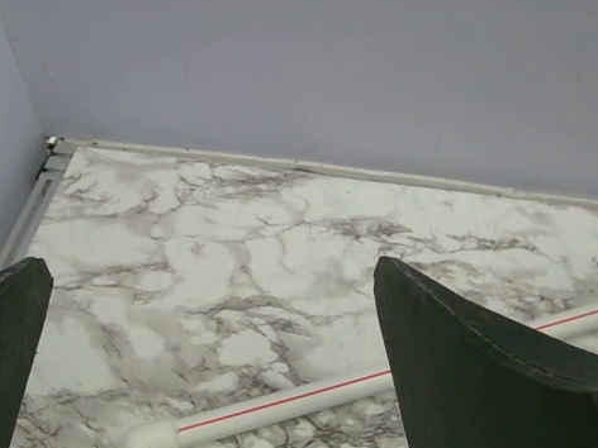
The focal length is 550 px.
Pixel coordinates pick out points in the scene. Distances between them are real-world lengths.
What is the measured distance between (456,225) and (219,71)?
332mm

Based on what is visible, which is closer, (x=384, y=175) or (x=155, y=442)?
(x=155, y=442)

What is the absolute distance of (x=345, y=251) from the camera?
63.5 cm

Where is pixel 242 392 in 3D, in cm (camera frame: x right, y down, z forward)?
(-5.5, 16.0, 52.4)

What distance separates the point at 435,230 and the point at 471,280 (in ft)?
0.24

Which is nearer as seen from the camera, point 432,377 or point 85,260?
point 432,377

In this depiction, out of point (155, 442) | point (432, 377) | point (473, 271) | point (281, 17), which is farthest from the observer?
point (473, 271)

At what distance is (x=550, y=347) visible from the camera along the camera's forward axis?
0.09m

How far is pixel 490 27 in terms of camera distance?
0.55m

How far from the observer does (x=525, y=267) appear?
647 mm

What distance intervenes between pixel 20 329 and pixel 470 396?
9.7 cm

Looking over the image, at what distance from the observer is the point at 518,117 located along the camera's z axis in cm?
63.5

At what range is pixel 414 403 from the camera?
0.406 ft

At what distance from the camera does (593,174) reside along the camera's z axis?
0.70m

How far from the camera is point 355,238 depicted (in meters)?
0.65

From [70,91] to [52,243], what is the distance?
19.9 cm

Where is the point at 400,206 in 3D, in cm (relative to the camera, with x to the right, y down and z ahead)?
(12.2, -2.1, 68.5)

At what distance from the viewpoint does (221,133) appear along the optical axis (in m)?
0.70

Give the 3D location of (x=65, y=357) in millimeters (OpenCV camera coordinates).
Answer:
(-231, 132, 524)

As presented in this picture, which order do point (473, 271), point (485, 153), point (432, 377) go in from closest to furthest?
1. point (432, 377)
2. point (473, 271)
3. point (485, 153)

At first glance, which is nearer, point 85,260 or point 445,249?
point 85,260

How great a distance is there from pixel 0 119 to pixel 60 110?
9.4 centimetres

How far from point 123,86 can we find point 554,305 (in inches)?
21.58
